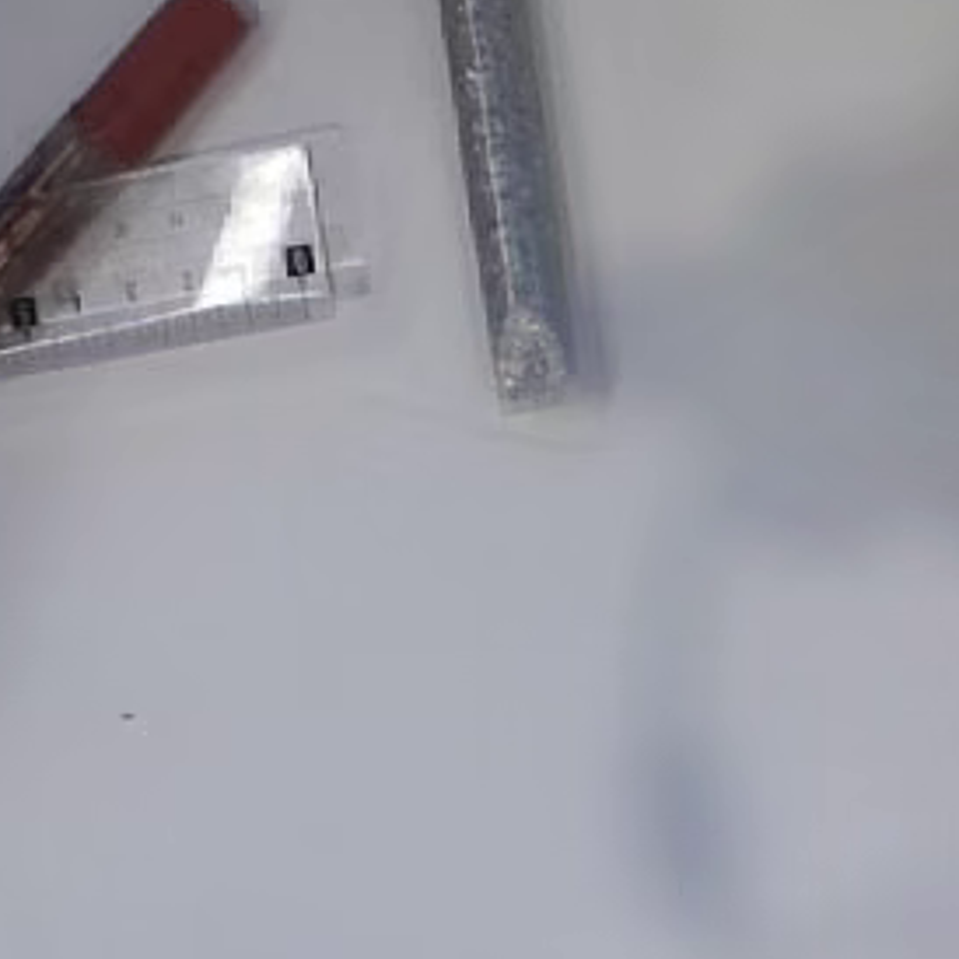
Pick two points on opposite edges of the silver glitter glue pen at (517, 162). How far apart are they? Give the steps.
True size ≈ 1.5 cm
Edge pixels: (463, 171), (550, 158)
Size in pixels = √((550 - 463)² + (171 - 158)²) = 88 px
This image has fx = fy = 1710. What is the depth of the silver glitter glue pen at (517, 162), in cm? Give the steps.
Depth = focal length × true size / size in pixels = 1710 × 1.5 / 88 = 29.1 cm
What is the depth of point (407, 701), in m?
0.300
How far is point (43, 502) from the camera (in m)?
0.311
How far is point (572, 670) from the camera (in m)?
0.296
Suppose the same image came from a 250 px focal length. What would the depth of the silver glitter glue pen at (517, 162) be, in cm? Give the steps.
Depth = focal length × true size / size in pixels = 250 × 1.5 / 88 = 4.3 cm
